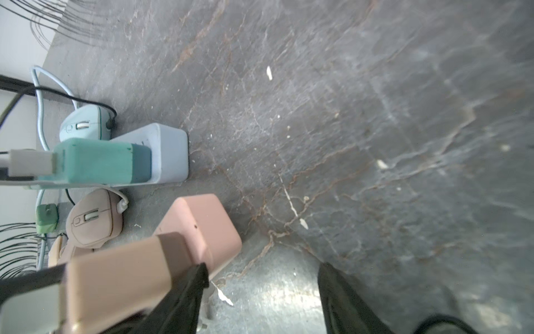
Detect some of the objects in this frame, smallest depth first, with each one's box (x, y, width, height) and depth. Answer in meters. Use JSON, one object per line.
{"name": "teal power adapter", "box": [38, 138, 114, 46], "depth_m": 0.107}
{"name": "white power strip", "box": [111, 123, 78, 63], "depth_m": 0.146}
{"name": "beige computer mouse", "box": [66, 189, 57, 60], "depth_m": 0.212}
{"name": "light blue computer mouse", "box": [60, 104, 53, 38], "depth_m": 0.238}
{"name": "green plug", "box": [36, 204, 22, 30], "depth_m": 0.382}

